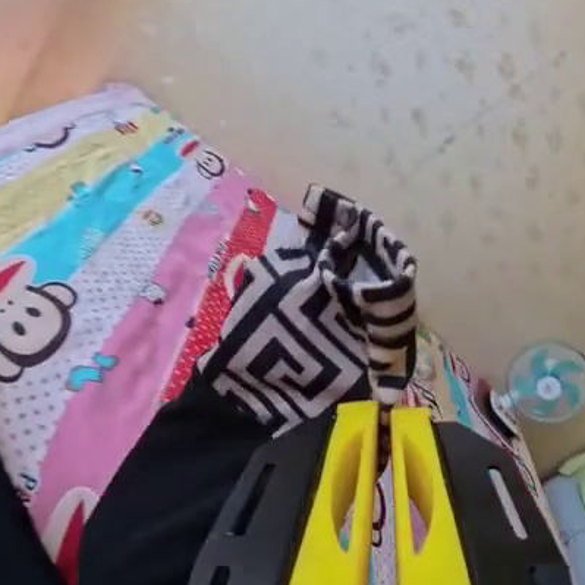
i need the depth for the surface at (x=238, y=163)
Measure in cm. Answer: 156.4 cm
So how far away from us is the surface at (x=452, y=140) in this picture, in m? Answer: 1.418 m
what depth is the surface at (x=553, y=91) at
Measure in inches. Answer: 49.7 in
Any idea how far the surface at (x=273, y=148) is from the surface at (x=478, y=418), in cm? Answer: 131.4 cm
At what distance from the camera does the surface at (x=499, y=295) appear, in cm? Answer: 165.7 cm
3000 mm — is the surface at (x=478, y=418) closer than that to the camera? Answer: yes
